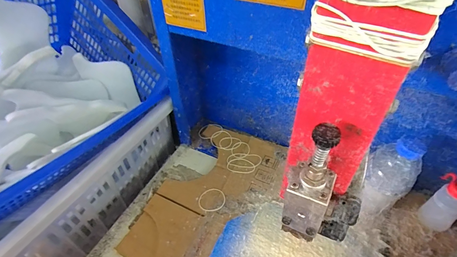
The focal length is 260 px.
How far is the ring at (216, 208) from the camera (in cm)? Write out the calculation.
Endpoints: (197, 200), (226, 200)
Physical size ≈ 6.1 cm
Apparent size = 226 - 197 = 29 px
Depth = focal length × physical size / apparent size = 260 × 6.1 / 29 = 54.7 cm
